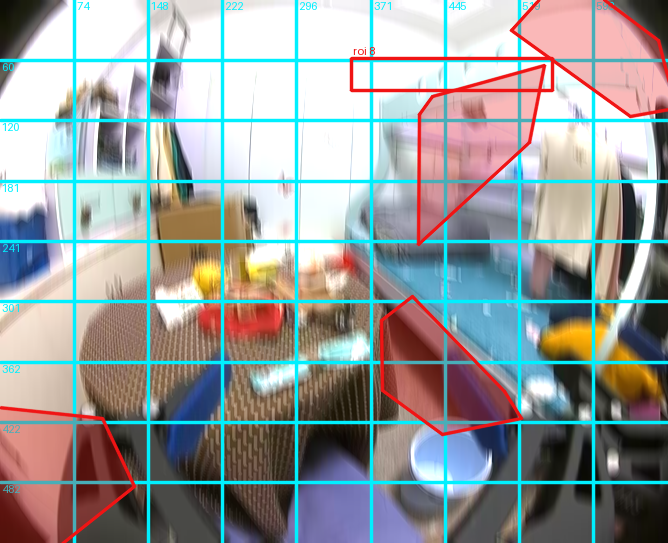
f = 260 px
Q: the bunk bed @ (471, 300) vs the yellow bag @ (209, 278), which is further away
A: the bunk bed
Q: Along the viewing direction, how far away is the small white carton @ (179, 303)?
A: 361 mm
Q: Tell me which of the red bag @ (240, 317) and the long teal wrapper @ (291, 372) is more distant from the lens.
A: the red bag
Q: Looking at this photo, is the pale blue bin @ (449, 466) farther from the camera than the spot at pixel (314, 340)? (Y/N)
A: Y
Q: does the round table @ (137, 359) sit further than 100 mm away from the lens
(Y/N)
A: Y
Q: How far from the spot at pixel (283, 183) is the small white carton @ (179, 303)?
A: 1681 mm
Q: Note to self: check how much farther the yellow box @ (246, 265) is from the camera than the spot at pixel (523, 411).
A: 325 mm
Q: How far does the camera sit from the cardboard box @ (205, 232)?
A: 1165 mm
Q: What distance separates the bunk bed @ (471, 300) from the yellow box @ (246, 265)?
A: 1017 mm
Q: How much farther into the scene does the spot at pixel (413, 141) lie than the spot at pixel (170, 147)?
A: 778 mm
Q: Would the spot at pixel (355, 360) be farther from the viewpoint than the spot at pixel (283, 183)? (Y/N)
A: N
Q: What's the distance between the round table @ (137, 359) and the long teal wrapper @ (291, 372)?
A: 217 mm
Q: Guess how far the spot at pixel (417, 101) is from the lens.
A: 1284 mm
